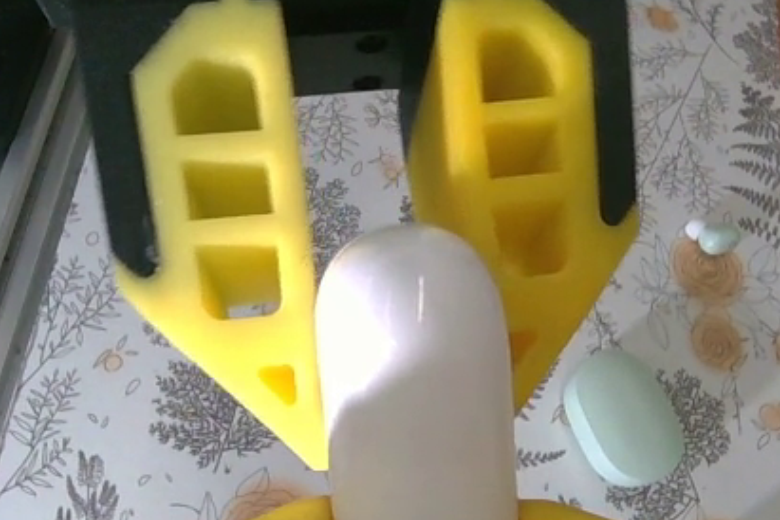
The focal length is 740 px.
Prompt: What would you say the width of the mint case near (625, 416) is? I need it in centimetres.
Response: 4.4

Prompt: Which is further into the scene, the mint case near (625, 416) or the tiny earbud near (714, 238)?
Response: tiny earbud

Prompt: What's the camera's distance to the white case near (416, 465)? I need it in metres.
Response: 0.078

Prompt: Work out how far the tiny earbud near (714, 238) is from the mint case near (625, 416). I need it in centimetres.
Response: 12.1

